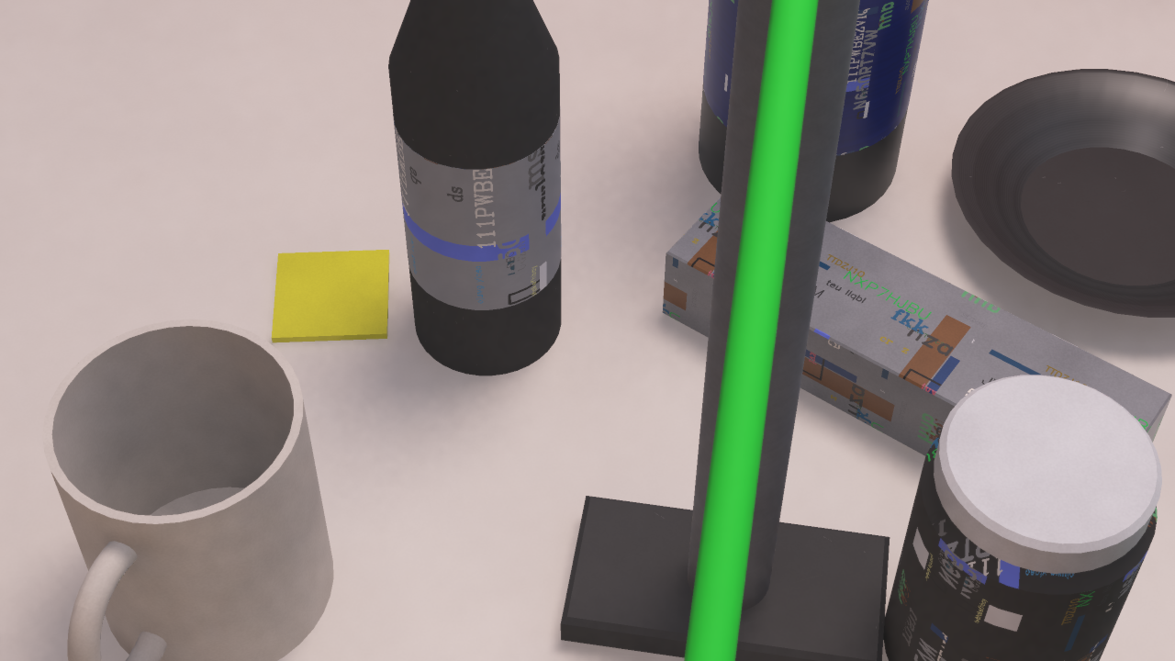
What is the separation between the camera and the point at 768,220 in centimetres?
31.2

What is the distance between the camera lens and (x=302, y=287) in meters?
0.742

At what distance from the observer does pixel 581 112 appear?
0.816 meters

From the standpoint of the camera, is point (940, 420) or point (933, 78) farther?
point (933, 78)

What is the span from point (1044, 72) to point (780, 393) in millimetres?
363

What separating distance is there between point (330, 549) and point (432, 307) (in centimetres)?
10.4

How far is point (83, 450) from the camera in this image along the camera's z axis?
1.999ft

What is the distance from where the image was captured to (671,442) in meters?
0.696

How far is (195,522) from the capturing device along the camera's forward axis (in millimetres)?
556

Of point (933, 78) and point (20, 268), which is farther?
point (933, 78)

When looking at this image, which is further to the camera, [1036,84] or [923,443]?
[1036,84]

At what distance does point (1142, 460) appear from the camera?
1.798ft

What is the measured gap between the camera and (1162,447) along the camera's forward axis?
2.283 ft

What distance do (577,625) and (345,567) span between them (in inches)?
3.61

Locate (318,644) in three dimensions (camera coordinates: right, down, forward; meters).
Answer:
(-0.095, 0.111, 0.638)

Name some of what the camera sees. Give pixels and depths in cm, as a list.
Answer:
- jar (1024,527): 53.2 cm

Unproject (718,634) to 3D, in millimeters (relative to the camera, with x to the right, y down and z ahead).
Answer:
(21, 49, 292)

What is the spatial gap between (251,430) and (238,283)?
119mm
